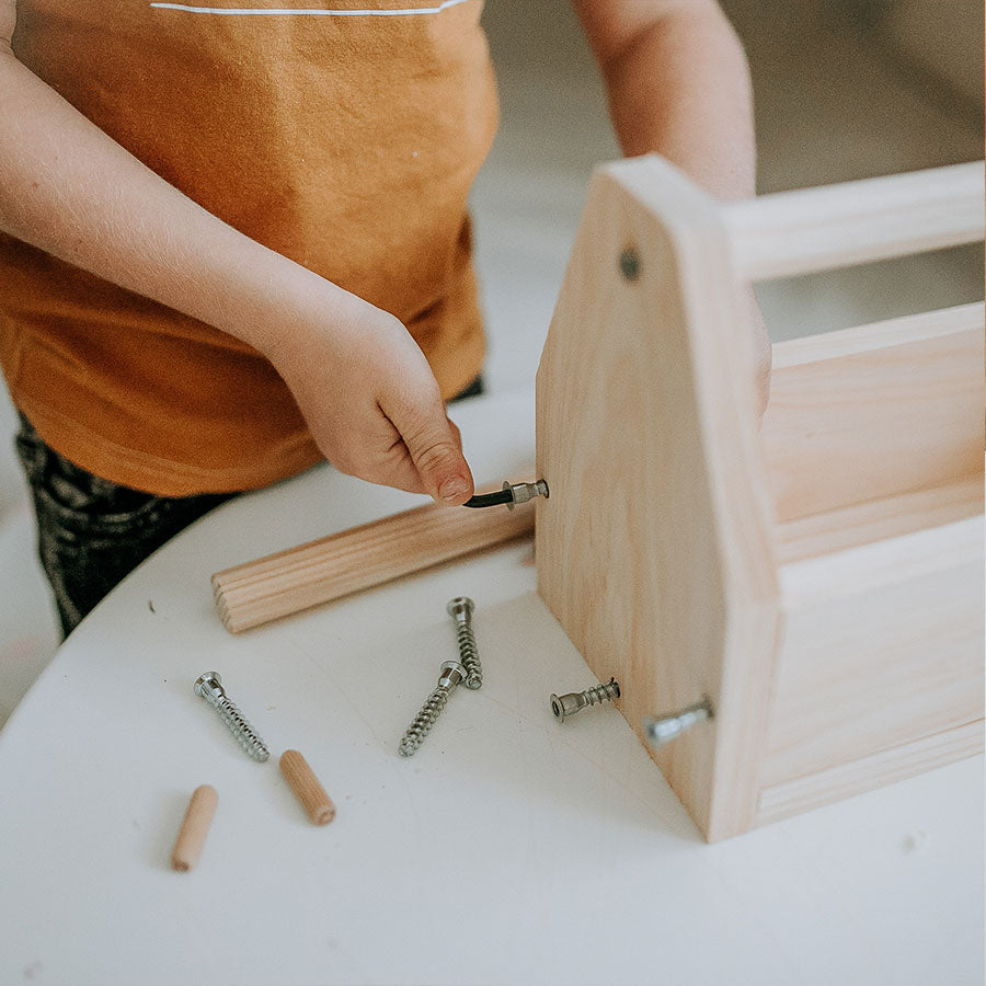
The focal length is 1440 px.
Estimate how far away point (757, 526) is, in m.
0.382
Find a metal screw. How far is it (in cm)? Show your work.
Position in the image: (432, 708)
Edge pixels: (402, 756), (458, 662)
Size in the image = √((458 - 402)² + (756 - 662)²) = 109 px
Actual size ≈ 3.6 cm
Distance = focal length × actual size / size in the image = 1440 × 3.6 / 109 = 47.6 cm
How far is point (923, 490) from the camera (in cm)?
51.2
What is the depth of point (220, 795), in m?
0.451
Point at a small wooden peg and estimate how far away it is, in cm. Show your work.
Position in the image: (194, 828)
Edge pixels: (180, 870), (209, 784)
Size in the image = √((209 - 180)² + (870 - 784)²) = 91 px
Actual size ≈ 2.7 cm
Distance = focal length × actual size / size in the image = 1440 × 2.7 / 91 = 42.7 cm
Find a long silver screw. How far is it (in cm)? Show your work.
Position in the image: (231, 715)
Edge pixels: (201, 676), (264, 759)
Size in the image = √((264 - 201)² + (759 - 676)²) = 104 px
Actual size ≈ 3.4 cm
Distance = focal length × actual size / size in the image = 1440 × 3.4 / 104 = 47.1 cm
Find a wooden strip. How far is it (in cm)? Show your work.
Position in the image: (359, 560)
Edge pixels: (217, 602), (532, 507)
Size in the image = √((532 - 217)² + (602 - 507)²) = 329 px
Actual size ≈ 11.7 cm
Distance = focal length × actual size / size in the image = 1440 × 11.7 / 329 = 51.2 cm
